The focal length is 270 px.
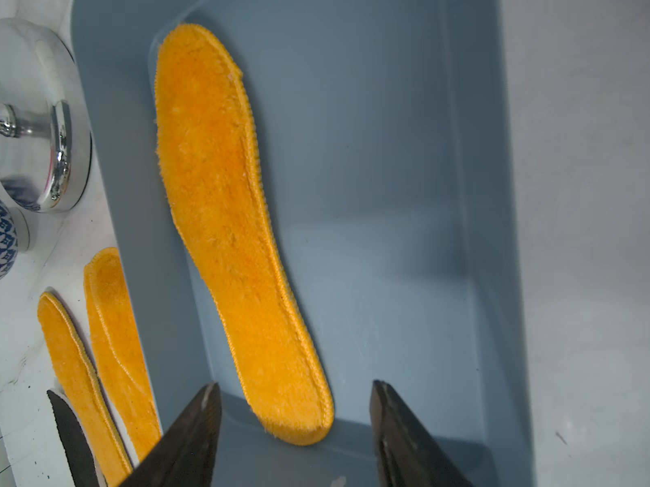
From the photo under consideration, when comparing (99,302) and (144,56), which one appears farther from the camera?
(99,302)

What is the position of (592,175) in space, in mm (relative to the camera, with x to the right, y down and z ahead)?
(92, -22, 105)

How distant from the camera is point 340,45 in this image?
124 millimetres

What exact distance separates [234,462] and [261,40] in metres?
0.230

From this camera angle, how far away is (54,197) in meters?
0.213

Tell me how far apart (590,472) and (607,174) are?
0.109 metres

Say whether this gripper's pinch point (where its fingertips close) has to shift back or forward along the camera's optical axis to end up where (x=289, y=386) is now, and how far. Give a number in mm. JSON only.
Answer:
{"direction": "forward", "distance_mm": 65}

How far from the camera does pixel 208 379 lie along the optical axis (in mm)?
193

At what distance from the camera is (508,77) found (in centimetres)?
10.8

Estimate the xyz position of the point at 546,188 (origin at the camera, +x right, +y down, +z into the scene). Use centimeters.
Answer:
(8.1, -1.9, 11.0)

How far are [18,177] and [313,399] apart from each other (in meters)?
0.311

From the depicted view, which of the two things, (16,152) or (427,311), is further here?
(16,152)

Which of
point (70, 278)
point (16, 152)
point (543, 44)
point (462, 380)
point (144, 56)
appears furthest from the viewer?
point (70, 278)

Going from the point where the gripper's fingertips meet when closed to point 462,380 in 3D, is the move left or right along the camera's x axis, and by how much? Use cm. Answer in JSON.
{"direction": "right", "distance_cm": 7.1}

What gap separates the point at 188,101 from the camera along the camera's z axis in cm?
14.6

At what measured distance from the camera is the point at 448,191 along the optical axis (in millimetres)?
120

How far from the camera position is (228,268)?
0.158 meters

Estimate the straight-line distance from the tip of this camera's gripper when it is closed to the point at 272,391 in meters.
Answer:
0.082

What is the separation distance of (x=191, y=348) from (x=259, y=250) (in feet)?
0.309

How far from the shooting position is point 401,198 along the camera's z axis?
12.7 centimetres

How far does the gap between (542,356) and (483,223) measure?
2.19 inches

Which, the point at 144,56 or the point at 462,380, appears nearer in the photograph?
the point at 462,380

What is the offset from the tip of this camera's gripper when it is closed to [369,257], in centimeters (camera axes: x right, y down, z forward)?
(3.0, -4.4, 4.2)

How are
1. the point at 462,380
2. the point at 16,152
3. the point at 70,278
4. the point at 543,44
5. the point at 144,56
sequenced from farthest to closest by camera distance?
the point at 70,278 → the point at 16,152 → the point at 144,56 → the point at 462,380 → the point at 543,44

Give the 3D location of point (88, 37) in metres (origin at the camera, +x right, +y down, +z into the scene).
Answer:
(-0.131, -0.107, 0.137)

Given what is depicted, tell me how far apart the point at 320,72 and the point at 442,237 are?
0.090 m

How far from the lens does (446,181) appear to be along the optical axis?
0.120 m
